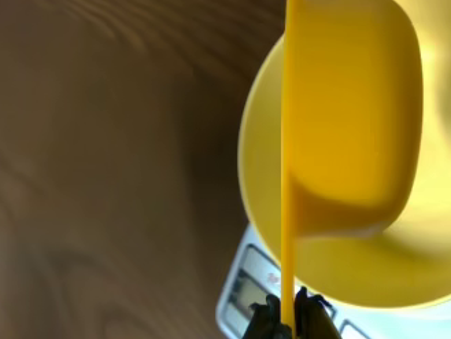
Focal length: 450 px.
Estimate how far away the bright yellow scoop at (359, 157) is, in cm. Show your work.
Real size ≈ 3.0 cm
Edge pixels: (282, 156), (417, 158)
Size in pixels = √((417 - 282)² + (158 - 156)²) = 135 px
Distance = focal length · real size / size in pixels = 450 · 3.0 / 135 = 10.0 cm
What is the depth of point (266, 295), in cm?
25.1
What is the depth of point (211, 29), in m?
0.340
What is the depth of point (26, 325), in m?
0.453
